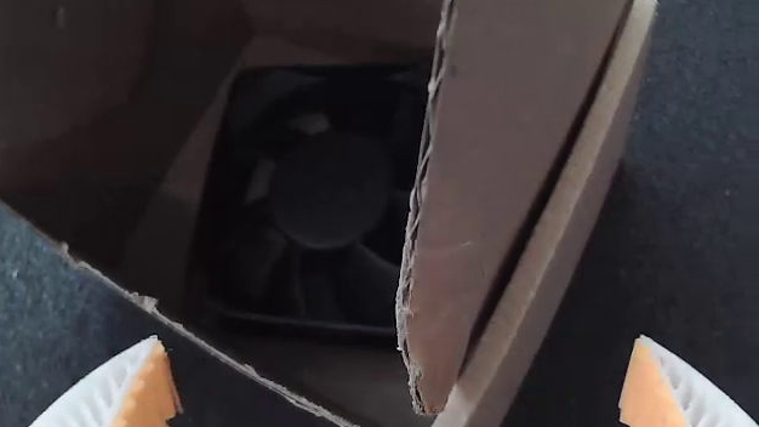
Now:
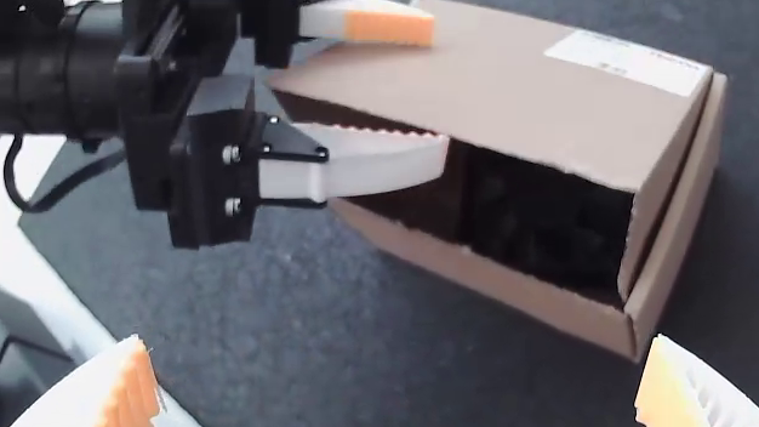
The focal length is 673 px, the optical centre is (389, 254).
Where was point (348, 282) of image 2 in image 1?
[73, 314]
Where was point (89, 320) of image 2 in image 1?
out of view
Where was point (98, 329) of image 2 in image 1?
out of view
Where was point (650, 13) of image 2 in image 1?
out of view
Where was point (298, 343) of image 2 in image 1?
[19, 394]
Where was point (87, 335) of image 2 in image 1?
out of view
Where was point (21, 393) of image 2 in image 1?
out of view
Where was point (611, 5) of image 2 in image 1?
out of view
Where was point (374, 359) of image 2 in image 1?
out of view
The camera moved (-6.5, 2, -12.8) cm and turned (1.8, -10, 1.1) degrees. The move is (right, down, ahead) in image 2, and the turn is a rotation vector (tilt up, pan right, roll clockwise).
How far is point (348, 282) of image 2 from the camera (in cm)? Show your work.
In image 1: (73, 314)
Lens distortion: too large to triangulate
Estimated depth ≈ 40.6 cm
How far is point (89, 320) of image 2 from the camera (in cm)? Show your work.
In image 1: out of view, so can't triangulate
Estimated depth ≈ 48.5 cm
